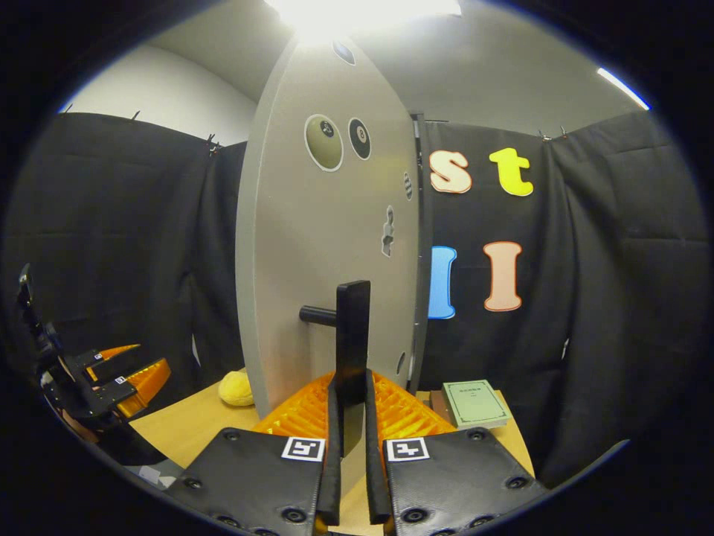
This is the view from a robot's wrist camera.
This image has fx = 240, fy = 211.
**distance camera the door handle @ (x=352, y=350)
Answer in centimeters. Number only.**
11.3

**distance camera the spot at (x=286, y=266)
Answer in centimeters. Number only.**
11.6

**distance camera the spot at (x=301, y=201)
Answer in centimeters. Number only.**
12.3

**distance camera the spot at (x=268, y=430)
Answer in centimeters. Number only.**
6.9

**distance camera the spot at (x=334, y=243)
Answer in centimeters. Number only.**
15.8

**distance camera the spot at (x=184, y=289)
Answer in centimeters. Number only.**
96.7

